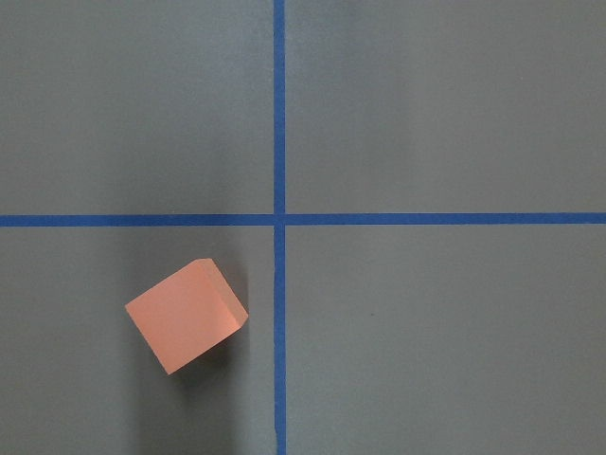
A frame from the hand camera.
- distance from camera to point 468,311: 38.4 centimetres
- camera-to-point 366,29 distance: 39.3 centimetres
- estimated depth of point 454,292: 38.4 centimetres
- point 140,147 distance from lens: 38.4 centimetres
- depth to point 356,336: 38.1 centimetres
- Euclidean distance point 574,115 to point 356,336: 28.0 centimetres
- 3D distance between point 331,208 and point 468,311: 15.0 centimetres
